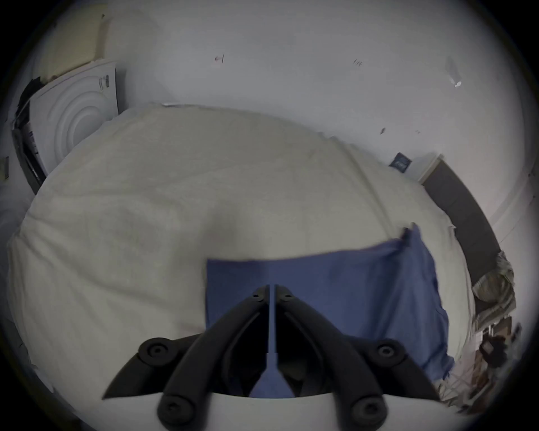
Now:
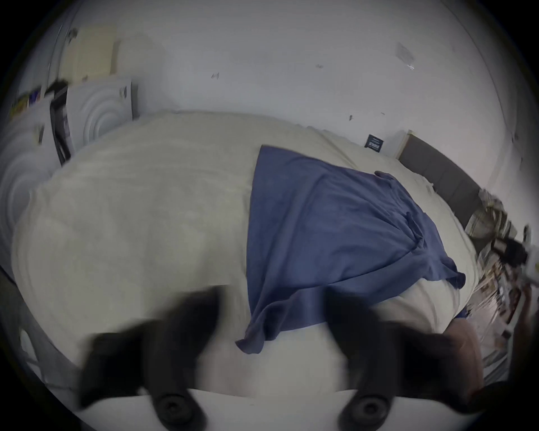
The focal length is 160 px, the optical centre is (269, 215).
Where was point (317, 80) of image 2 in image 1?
[348, 83]
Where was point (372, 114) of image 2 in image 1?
[405, 131]
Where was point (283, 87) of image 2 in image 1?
[303, 88]
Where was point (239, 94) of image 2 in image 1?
[246, 94]
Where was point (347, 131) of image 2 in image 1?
[375, 148]
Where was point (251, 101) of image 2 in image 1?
[262, 104]
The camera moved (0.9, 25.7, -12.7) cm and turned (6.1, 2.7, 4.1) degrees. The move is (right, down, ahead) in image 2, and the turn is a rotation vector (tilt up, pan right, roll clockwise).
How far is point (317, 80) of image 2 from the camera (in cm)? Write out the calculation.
Match in image 1: (348, 83)
Lens distortion: too large to triangulate
Depth by eye ≈ 76.7 cm
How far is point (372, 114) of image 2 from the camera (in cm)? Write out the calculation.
Match in image 1: (405, 131)
Lens distortion: too large to triangulate
Depth by eye ≈ 90.2 cm
